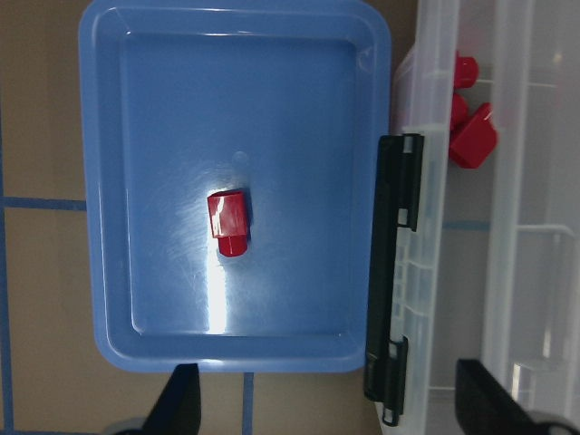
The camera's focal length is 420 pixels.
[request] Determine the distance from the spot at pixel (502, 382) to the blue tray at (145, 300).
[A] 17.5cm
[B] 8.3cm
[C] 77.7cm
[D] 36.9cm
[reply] D
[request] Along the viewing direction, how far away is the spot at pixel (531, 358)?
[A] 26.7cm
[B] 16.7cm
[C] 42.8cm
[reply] C
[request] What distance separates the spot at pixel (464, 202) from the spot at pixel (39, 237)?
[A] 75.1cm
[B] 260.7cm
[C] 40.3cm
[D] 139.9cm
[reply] C
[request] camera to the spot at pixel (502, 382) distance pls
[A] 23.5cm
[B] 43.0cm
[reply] B
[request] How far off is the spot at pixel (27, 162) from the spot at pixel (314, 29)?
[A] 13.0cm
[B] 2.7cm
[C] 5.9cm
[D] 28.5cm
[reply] D
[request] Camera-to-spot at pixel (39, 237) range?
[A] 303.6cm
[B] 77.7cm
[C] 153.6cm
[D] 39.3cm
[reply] D
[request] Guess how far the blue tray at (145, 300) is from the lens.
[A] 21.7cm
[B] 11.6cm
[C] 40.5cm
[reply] C
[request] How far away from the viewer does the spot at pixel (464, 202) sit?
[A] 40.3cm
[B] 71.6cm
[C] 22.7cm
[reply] A
